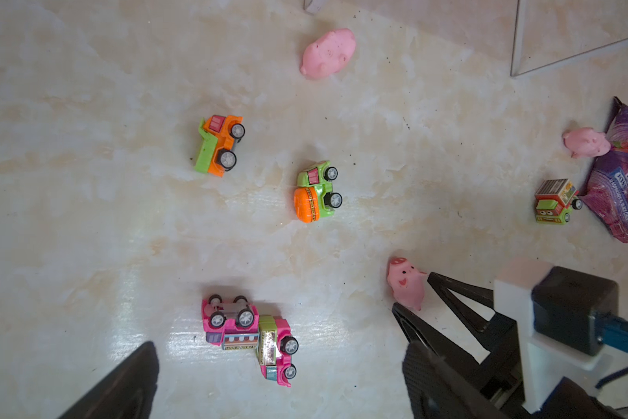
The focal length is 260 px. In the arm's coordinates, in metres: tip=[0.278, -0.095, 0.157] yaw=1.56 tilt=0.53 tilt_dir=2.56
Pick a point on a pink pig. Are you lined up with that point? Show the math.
Pink pig: pixel (329, 52)
Going straight down, the gripper lands at: (230, 259)
Gap right in the picture ≈ 0.083 m
Gap up in the picture ≈ 0.168 m
Picture right, in the arm's axes = (cos(yaw), sin(yaw)) = (cos(1.56), sin(1.56)) = (0.011, 1.000)
Picture up, in the arm's axes = (-sin(yaw), cos(yaw)) = (-1.000, 0.011)
Move = gap right × picture right + gap up × picture up = 0.083 × (0.011, 1.000) + 0.168 × (-1.000, 0.011) = (-0.167, 0.085) m
New position = tip + move = (0.278, -0.095) + (-0.167, 0.085) = (0.111, -0.010) m
Length of the move = √((-0.167)² + 0.085²) = 0.187 m
Lined up (within 0.02 m)? 0.187 ≥ 0.02, so no
